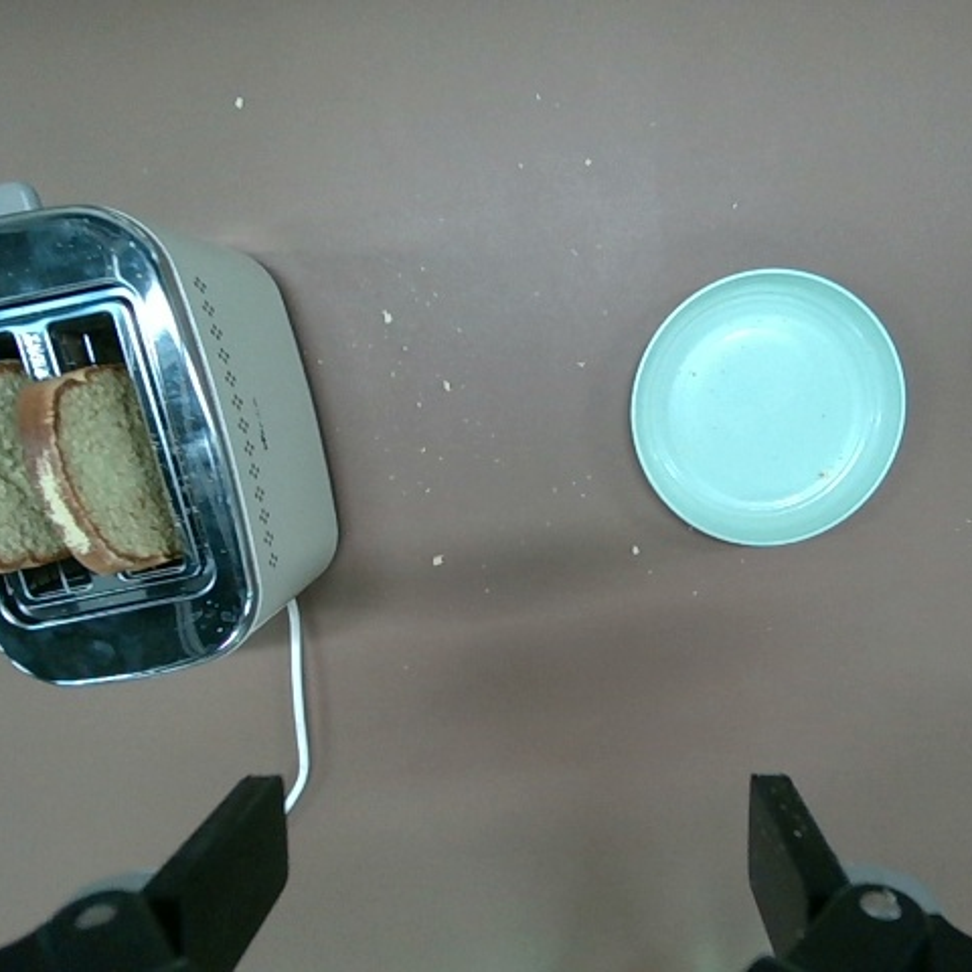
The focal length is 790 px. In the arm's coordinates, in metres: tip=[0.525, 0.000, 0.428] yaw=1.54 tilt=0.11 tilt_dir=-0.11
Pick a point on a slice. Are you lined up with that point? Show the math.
Slice: at (88, 446)
Spot straight below the gripper: (560, 467)
Gap right in the image ≈ -0.226 m
Gap up in the image ≈ 0.047 m
Image right, in the arm's axes = (cos(yaw), sin(yaw)) = (cos(1.54), sin(1.54)) = (0.031, 1.000)
Image up, in the arm's axes = (-sin(yaw), cos(yaw)) = (-1.000, 0.031)
Move = gap right * image right + gap up * image up = -0.226 * (0.031, 1.000) + 0.047 * (-1.000, 0.031) = (-0.054, -0.225) m
Goal = tip + move = (0.525, 0.000) + (-0.054, -0.225) = (0.471, -0.225) m
Length of the move = sqrt((-0.054)^2 + (-0.225)^2) = 0.231 m
Lined up (within 0.02 m)? 0.231 >= 0.02, so no
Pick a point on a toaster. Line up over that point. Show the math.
Toaster: at (61, 288)
Spot straight below the gripper: (560, 467)
Gap right in the image ≈ -0.244 m
Gap up in the image ≈ 0.124 m
Image right, in the arm's axes = (cos(yaw), sin(yaw)) = (cos(1.54), sin(1.54)) = (0.031, 1.000)
Image up, in the arm's axes = (-sin(yaw), cos(yaw)) = (-1.000, 0.031)
Move = gap right * image right + gap up * image up = -0.244 * (0.031, 1.000) + 0.124 * (-1.000, 0.031) = (-0.132, -0.240) m
Goal = tip + move = (0.525, 0.000) + (-0.132, -0.240) = (0.393, -0.240) m
Length of the move = sqrt((-0.132)^2 + (-0.240)^2) = 0.274 m
Lined up already (within 0.02 m)? 0.274 >= 0.02, so no
